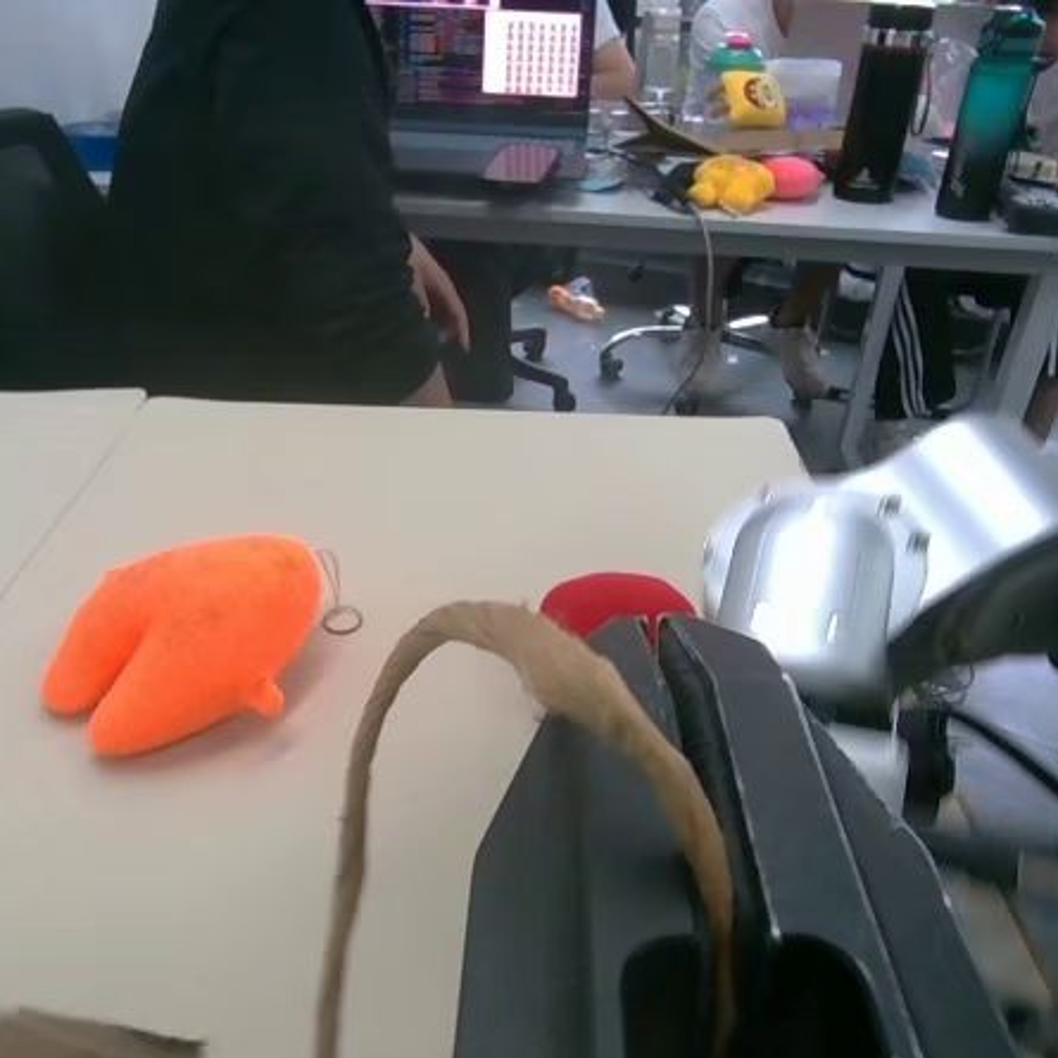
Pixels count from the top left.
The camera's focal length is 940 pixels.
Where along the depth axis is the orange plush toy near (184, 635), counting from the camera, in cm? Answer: 39.0 centimetres from the camera.
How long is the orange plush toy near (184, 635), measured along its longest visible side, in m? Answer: Approximately 0.123 metres.
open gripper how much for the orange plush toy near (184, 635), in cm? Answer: 8.0 centimetres wide.
